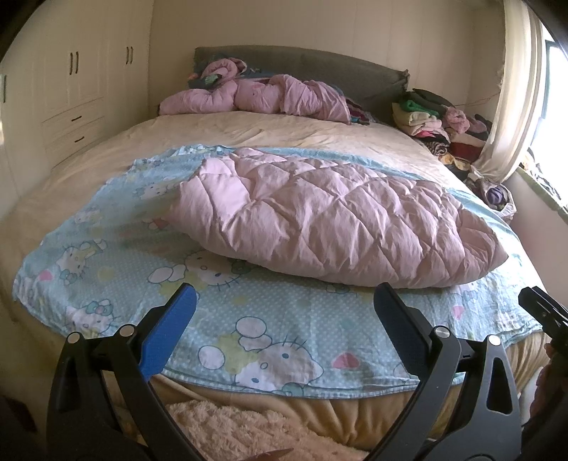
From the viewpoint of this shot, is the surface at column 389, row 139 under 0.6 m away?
no
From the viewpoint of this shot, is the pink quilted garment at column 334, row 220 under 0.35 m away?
yes
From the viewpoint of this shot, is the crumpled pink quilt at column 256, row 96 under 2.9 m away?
yes
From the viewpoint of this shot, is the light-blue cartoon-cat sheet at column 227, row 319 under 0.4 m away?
yes
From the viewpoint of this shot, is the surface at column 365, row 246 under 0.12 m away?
no
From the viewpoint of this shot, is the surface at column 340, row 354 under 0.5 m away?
yes
